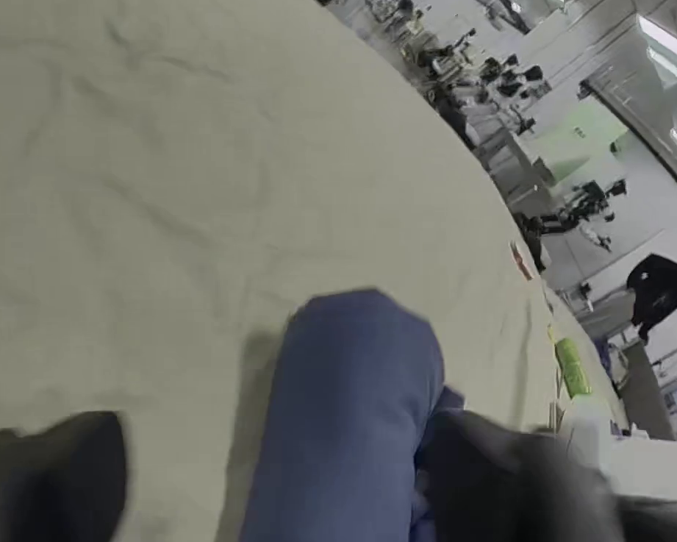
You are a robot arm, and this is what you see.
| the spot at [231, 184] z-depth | 11 in |
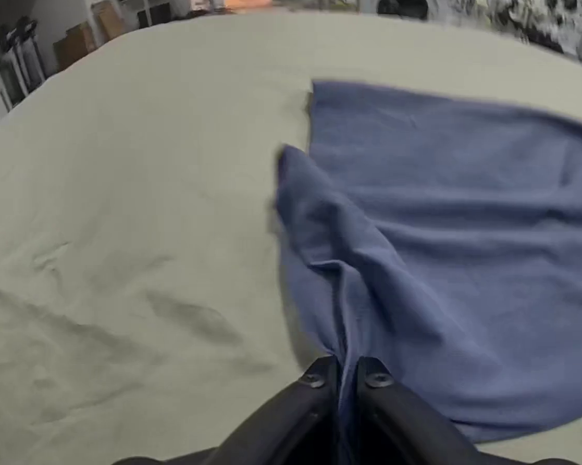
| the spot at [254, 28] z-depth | 23 in |
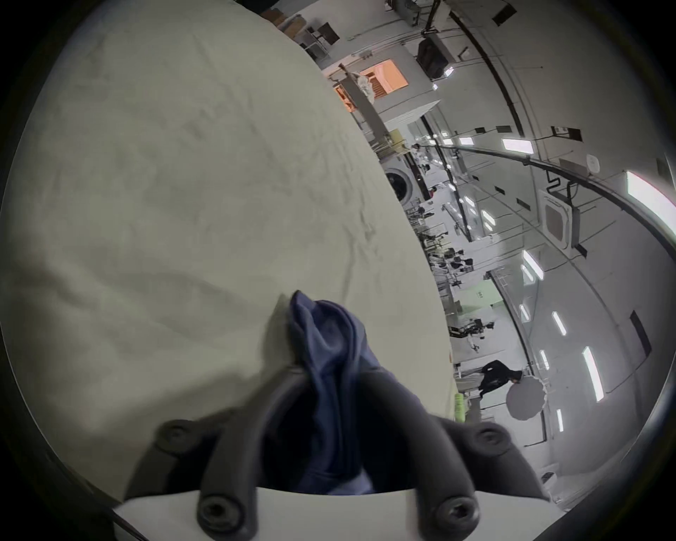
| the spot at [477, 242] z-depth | 250 in |
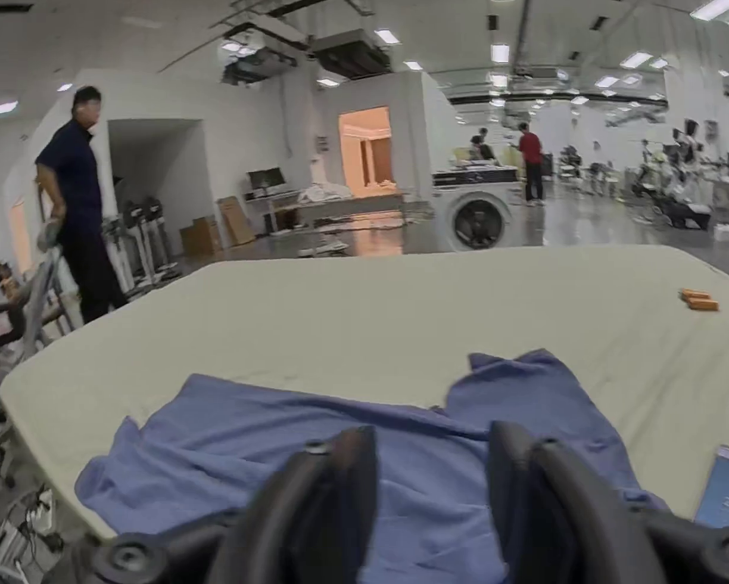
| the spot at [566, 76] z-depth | 235 in |
